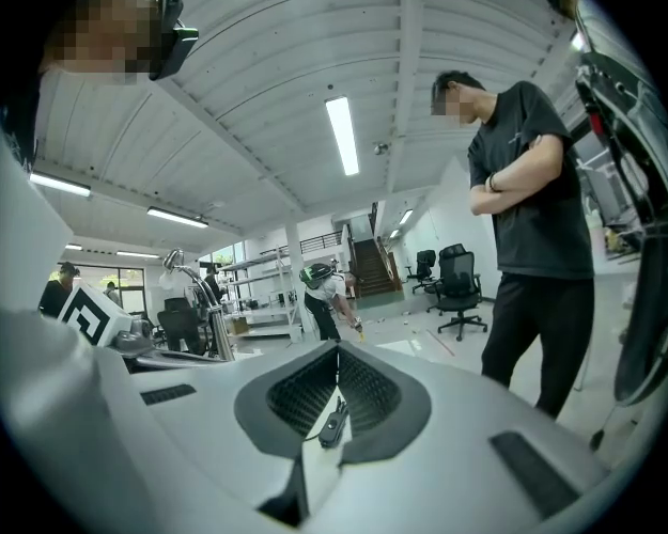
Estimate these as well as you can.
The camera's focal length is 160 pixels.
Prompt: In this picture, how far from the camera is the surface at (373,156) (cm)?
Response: 219.1 centimeters.

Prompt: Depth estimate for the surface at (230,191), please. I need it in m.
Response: Maybe 2.317 meters.

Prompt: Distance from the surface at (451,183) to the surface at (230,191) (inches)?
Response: approx 156.3 inches

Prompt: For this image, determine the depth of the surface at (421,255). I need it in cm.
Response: I'd say 379.0 centimeters.

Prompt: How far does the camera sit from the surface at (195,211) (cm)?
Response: I'd say 250.4 centimeters.

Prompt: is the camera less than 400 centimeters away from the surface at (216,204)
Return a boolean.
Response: true

